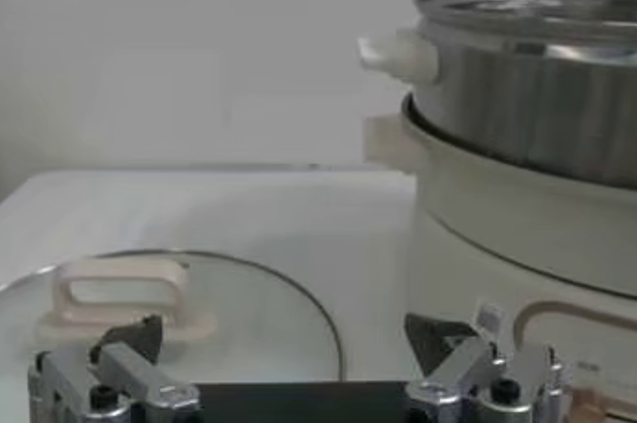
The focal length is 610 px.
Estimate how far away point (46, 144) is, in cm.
74.4
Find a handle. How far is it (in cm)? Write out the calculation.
Position in the image: (94, 313)
Opposite edges: (53, 289), (187, 293)
Size in pixels = sqrt((187 - 53)^2 + (293 - 289)^2) = 134 px
Actual size: about 8.9 cm
Depth = focal length * actual size / size in pixels = 610 * 8.9 / 134 = 40.5 cm
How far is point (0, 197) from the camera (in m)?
0.773
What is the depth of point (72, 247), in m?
0.562
